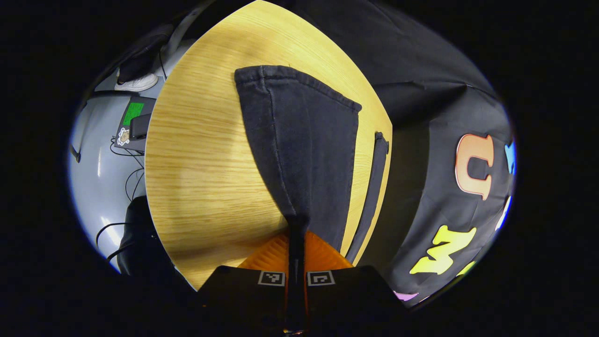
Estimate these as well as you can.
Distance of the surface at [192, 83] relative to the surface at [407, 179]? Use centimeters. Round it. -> about 73 cm
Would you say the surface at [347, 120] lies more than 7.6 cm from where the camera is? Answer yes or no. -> yes
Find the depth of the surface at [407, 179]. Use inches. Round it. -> about 21 in
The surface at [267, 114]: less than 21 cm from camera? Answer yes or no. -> yes
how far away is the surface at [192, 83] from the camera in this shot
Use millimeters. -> about 58 mm
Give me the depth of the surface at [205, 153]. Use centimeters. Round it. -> about 8 cm
